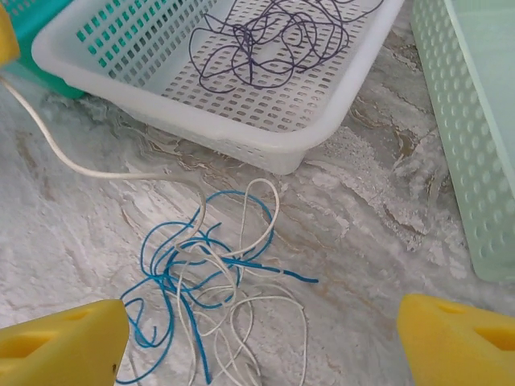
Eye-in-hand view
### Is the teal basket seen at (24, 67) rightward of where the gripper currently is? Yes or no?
No.

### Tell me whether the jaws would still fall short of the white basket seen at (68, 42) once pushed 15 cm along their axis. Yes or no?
Yes.

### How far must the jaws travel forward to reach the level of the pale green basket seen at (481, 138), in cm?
Approx. 14.2 cm.

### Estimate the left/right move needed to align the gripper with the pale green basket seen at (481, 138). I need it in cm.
15.4 cm right.

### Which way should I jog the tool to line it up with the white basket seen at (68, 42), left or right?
Left.

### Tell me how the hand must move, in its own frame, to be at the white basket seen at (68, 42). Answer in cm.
16.6 cm left, 7.6 cm up, 23.3 cm forward.

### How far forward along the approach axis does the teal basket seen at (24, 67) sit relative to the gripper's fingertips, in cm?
Approx. 26.1 cm.

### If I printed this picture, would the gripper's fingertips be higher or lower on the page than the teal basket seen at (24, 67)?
Lower.

